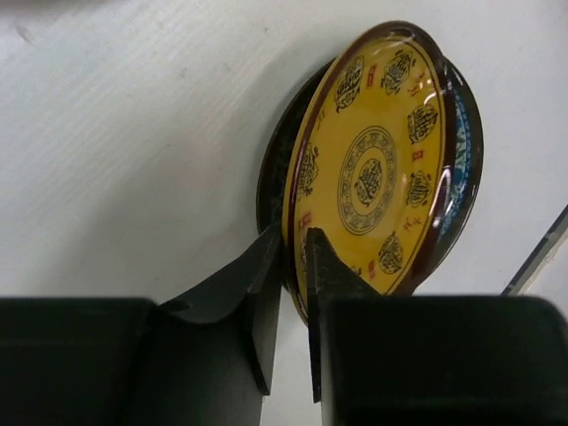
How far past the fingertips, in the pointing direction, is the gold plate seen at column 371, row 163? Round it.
6 centimeters
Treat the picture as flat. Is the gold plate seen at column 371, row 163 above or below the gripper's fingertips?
above
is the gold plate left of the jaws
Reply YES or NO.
NO
